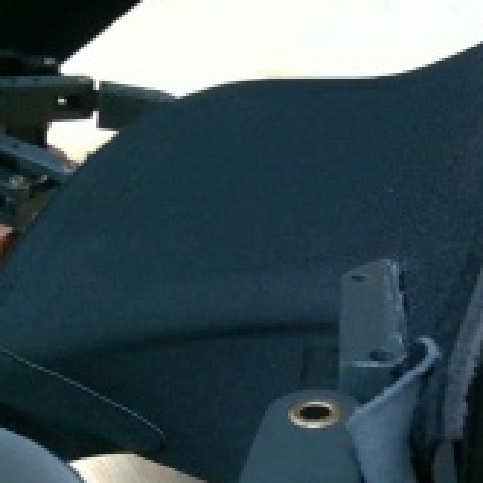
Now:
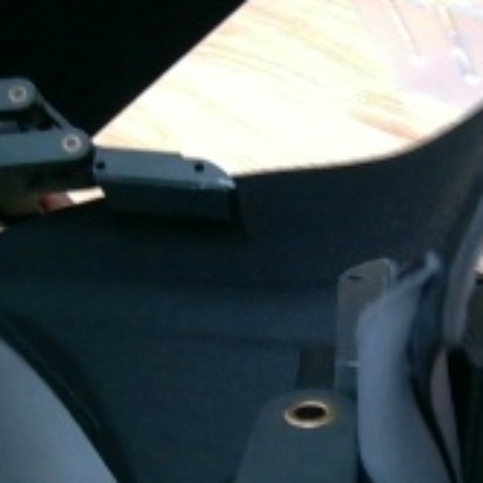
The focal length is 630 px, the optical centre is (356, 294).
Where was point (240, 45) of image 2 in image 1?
[136, 30]
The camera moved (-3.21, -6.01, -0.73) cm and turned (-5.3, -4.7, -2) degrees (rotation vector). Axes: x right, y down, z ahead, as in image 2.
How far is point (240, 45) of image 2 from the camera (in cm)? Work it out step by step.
In image 1: (136, 30)
Lens distortion: small
Without the rotation = (136, 30) rotated by (5.3, 4.7, 2) degrees = (195, -41)
Disparity in y = -41 - 45 = -86 px
Pixels from centre = -41 - 294 = -335 px
Depth = (focal length * move down - pixels from centre * move ahead) / disparity = (630 * (-6.01) - (-335) * (-0.73)) / (-86) = (-3786.3 - 244.55) / (-86) = -4030.85 / (-86) = 46.9 cm
